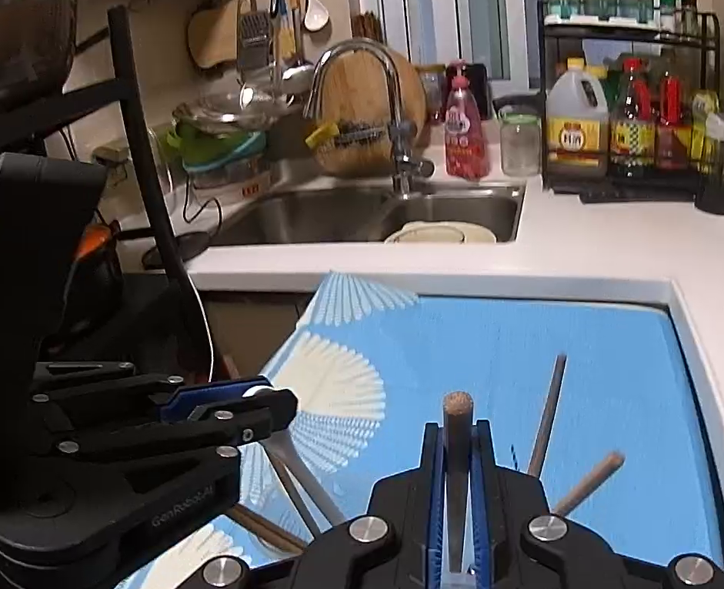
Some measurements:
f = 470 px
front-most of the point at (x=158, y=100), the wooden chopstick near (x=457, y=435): the wooden chopstick near (x=457, y=435)
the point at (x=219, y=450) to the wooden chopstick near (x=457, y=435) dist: 8 centimeters
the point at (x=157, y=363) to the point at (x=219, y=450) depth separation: 76 centimeters
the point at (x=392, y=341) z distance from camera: 61 centimeters
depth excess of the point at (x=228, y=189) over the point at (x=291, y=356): 59 centimeters
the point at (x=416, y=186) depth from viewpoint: 111 centimeters
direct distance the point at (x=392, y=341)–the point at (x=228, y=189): 78 centimeters
